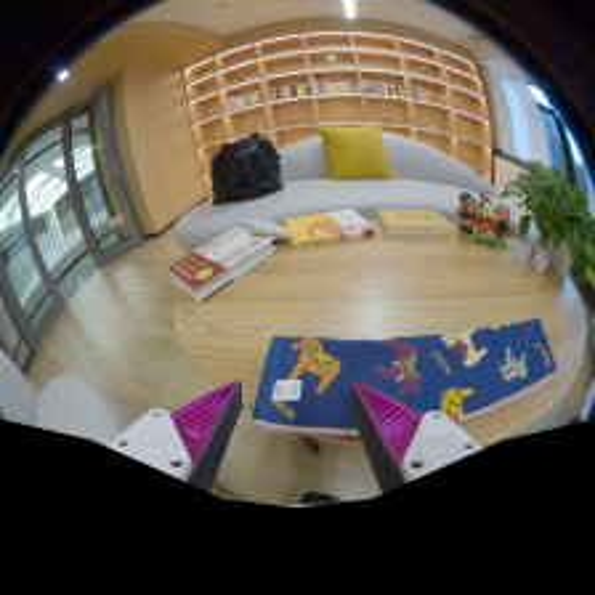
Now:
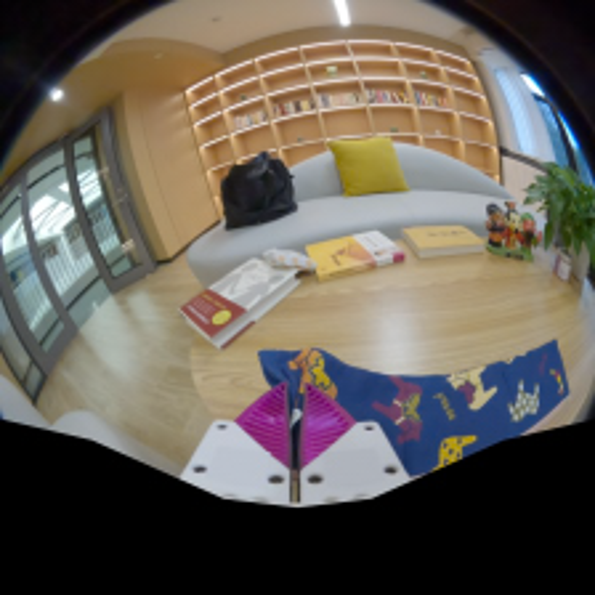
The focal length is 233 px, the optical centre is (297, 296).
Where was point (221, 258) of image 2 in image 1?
[207, 230]
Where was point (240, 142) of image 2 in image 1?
[233, 121]
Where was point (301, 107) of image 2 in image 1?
[297, 92]
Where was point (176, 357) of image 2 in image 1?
[159, 326]
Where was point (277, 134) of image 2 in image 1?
[271, 116]
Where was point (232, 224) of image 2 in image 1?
[219, 200]
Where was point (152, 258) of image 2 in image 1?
[140, 232]
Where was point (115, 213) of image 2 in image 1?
[106, 188]
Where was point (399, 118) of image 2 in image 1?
[394, 109]
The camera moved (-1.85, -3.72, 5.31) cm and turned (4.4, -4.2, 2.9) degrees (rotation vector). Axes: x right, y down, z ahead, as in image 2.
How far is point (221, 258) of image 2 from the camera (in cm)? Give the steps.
In image 1: (207, 230)
Lens distortion: too large to triangulate
Estimated depth ≈ 91.2 cm
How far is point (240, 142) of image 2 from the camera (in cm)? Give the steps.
In image 1: (233, 121)
Lens distortion: too large to triangulate
Estimated depth ≈ 248.0 cm
